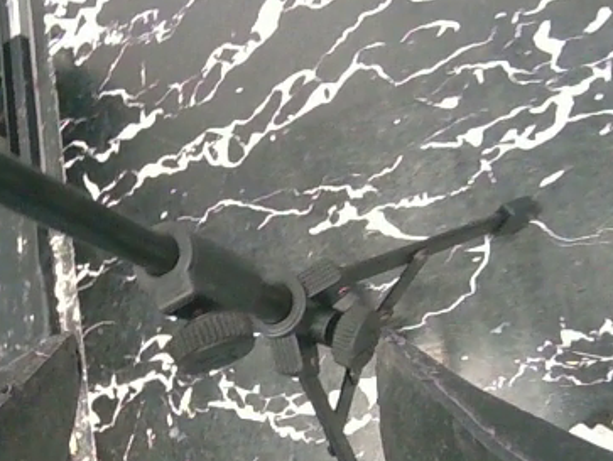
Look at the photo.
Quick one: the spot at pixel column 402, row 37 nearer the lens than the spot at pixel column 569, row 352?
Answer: Nope
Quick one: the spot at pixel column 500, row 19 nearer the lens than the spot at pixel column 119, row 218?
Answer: Nope
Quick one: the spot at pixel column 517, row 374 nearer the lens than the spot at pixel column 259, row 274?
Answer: Nope
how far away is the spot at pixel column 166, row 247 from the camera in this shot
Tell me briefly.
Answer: 15.9 cm.
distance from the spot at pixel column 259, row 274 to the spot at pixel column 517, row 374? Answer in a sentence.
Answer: It comes to 14.9 cm.
